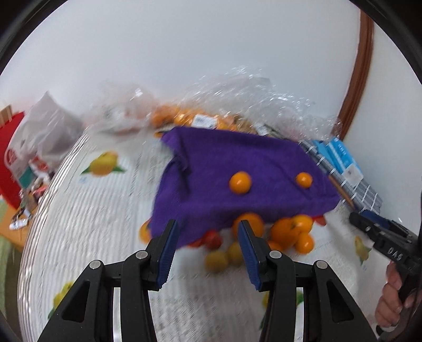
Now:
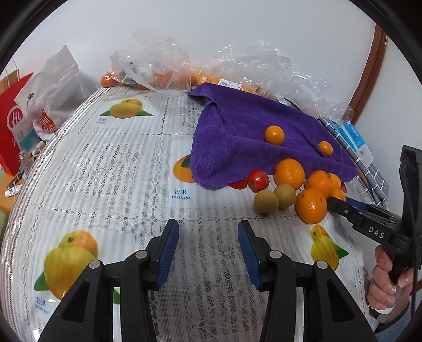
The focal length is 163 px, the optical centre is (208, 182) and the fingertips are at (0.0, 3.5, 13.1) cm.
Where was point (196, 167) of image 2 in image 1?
[155, 233]
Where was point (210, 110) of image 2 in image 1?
[170, 171]
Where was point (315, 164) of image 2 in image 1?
[281, 210]
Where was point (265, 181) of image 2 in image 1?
[217, 241]
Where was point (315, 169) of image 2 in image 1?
[279, 217]
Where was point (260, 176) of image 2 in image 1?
[213, 237]
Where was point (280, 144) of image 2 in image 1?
[246, 192]
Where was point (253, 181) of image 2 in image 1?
[206, 242]
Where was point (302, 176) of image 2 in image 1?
[261, 229]
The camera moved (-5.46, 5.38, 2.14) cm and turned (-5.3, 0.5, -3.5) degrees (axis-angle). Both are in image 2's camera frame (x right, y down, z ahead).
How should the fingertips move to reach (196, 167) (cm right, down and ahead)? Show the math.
Match in image 1: (155, 233)
Lens distortion: too large to triangulate
Depth ~ 15.4 cm
Right of the camera = (x - centre x) * depth / focal length = (196 - 208) * 15.4 / 163 = -1.1 cm
Down from the camera = (y - centre y) * depth / focal length = (167 - 182) * 15.4 / 163 = -1.4 cm
Offset = (right, down, depth) - fingertips = (-1.1, -1.4, 15.4) - (0.0, 3.5, 13.1) = (-1.1, -4.9, 2.3) cm
Would closing now pinch that exact spot? no
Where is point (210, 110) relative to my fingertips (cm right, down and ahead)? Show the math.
Match in image 1: (170, 171)
Lens distortion: too large to triangulate
Depth ~ 19.5 cm
Right of the camera ~ 0.3 cm
Down from the camera ~ -9.3 cm
Offset = (right, down, depth) - fingertips = (0.3, -9.3, 19.5) - (0.0, 3.5, 13.1) = (0.3, -12.8, 6.4) cm
Would closing now pinch that exact spot? no
